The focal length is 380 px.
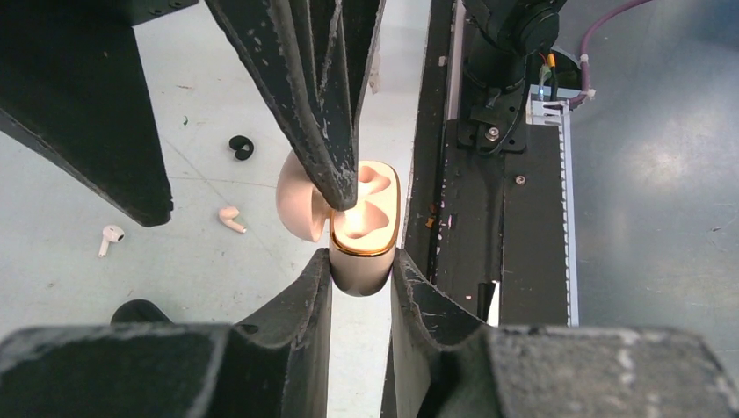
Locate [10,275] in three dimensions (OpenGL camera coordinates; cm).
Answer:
(-34.0, -6.3, -35.7)

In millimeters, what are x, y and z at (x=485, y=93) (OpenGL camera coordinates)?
(124, 123, -401)

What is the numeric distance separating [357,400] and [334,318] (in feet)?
0.23

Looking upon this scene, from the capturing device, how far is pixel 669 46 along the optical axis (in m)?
0.43

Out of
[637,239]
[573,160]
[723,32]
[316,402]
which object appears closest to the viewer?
[316,402]

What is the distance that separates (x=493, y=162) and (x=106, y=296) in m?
0.39

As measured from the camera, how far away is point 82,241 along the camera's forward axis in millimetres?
367

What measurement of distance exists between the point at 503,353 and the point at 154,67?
0.52 m

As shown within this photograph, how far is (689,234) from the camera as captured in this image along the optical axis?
1.155ft

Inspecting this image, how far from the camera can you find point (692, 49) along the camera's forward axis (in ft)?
1.40

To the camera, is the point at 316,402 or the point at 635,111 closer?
the point at 316,402

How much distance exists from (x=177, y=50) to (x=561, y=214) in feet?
1.53

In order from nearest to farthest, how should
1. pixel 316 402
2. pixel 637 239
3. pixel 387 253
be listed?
1. pixel 316 402
2. pixel 387 253
3. pixel 637 239

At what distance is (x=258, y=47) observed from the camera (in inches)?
3.09

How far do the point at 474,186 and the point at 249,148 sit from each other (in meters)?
0.23

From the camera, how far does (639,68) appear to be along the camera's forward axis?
1.383 ft

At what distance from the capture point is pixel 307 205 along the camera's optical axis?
110 mm

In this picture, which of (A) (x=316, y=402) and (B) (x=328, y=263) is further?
(B) (x=328, y=263)

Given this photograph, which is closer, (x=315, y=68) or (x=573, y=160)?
(x=315, y=68)

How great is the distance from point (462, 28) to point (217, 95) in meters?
0.30

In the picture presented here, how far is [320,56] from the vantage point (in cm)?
9.5

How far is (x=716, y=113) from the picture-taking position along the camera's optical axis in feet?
1.30

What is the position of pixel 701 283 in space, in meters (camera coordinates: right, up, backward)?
(0.301, -0.067, -0.336)
